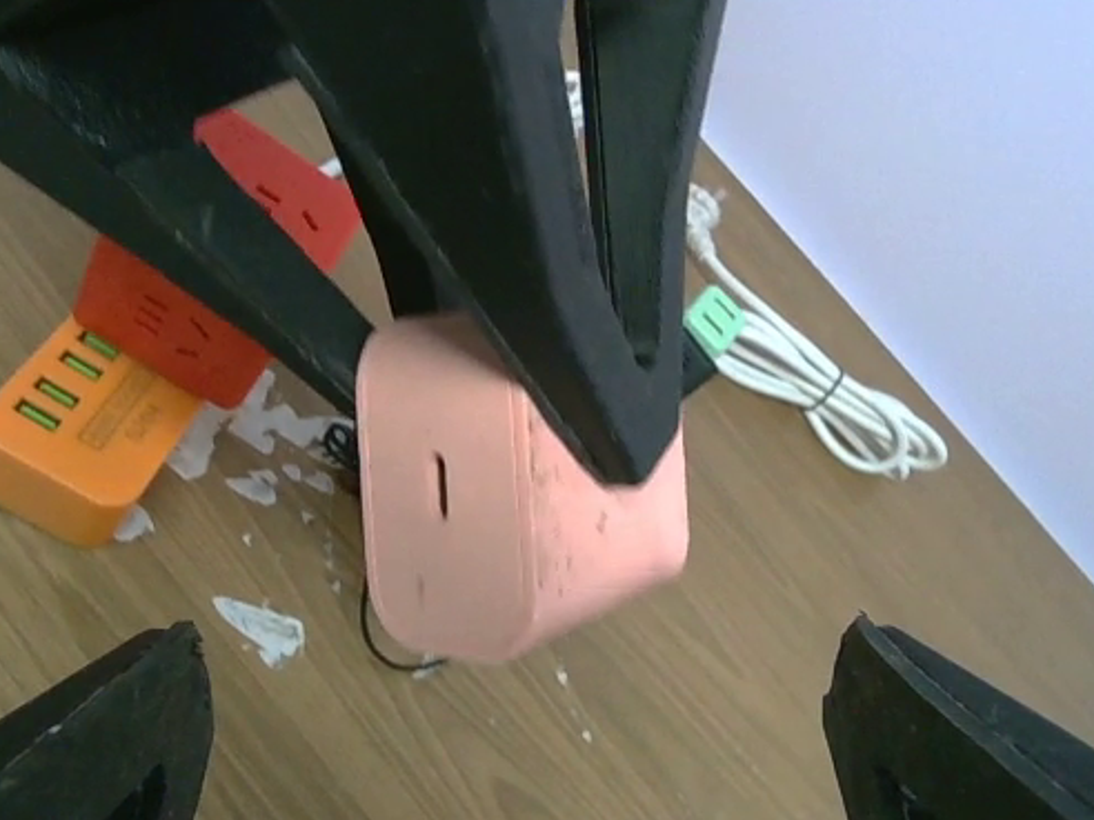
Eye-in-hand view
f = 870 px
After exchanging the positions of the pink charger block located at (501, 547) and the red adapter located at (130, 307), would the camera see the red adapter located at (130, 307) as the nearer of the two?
yes
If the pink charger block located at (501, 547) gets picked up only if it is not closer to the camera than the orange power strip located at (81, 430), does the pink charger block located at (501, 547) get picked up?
no
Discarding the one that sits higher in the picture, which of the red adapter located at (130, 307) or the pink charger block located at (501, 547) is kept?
the pink charger block
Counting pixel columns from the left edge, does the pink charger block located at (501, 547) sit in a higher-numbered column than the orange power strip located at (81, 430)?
yes
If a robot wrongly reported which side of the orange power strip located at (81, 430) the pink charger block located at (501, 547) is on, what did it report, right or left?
left
